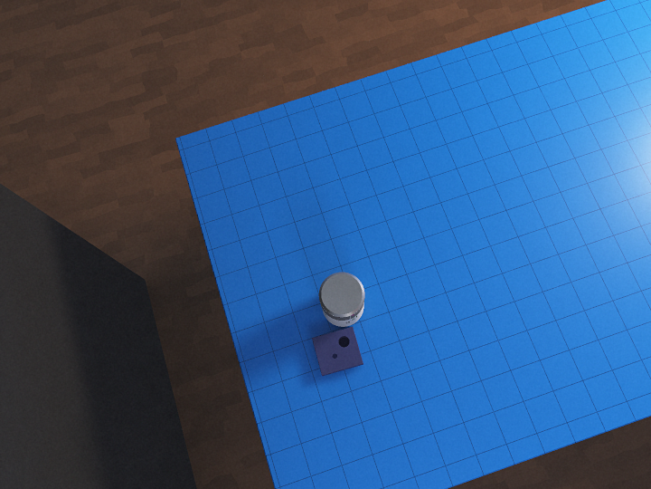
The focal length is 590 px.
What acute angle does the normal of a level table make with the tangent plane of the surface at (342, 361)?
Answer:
89 degrees.
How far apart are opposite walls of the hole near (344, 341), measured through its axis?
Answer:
2 centimeters.
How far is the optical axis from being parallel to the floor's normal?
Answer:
17 degrees.
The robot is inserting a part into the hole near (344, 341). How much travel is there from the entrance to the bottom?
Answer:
2 centimeters.
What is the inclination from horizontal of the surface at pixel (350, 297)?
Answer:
0 degrees.
